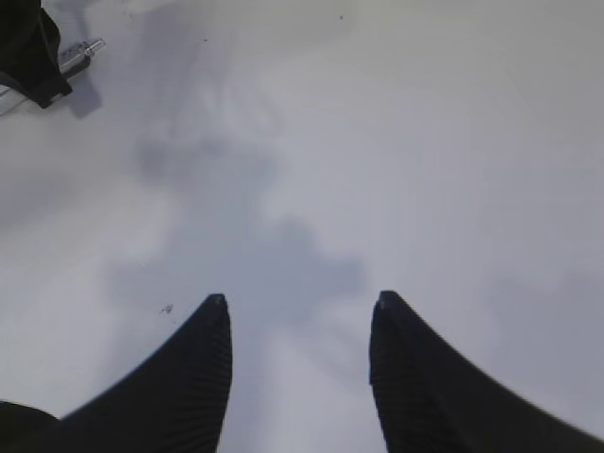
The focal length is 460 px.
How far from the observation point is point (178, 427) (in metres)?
0.073

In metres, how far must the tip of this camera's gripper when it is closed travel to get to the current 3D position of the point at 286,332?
0.188

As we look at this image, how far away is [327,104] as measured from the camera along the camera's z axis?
0.354 metres

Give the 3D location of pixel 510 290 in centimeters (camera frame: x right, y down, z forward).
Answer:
(14.1, 5.6, 31.8)

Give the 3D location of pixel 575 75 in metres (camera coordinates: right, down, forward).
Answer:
(0.219, -0.107, 0.376)

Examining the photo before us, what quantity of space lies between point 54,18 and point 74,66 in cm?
5.2

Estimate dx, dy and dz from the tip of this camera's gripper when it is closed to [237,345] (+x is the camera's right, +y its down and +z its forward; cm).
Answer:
(-4.1, 6.3, 17.5)

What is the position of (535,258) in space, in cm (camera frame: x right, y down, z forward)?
(16.2, 3.5, 32.7)

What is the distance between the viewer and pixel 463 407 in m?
0.070

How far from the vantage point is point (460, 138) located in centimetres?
35.2

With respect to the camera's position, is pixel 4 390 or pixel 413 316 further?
pixel 4 390

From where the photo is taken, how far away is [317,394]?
0.290m

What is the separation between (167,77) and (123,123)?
4.8 centimetres

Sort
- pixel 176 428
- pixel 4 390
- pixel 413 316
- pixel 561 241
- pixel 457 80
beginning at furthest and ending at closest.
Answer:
1. pixel 457 80
2. pixel 561 241
3. pixel 4 390
4. pixel 413 316
5. pixel 176 428

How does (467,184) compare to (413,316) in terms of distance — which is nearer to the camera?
(413,316)

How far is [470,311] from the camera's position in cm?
31.2

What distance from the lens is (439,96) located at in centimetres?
36.2

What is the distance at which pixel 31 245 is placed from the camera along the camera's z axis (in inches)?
12.08

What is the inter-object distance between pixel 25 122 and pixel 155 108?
0.091m

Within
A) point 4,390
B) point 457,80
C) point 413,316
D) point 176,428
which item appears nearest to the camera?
point 176,428

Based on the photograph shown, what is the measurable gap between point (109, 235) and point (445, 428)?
288mm

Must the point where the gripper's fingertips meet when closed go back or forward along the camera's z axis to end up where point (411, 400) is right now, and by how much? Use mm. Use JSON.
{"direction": "back", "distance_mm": 35}

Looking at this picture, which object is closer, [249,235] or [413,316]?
[413,316]

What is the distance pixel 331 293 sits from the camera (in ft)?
1.016

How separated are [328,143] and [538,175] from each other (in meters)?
0.157

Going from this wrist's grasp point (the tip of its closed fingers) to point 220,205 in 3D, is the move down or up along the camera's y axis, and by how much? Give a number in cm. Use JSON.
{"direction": "up", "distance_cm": 2.7}

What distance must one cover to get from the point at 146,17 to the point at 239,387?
28.5 centimetres
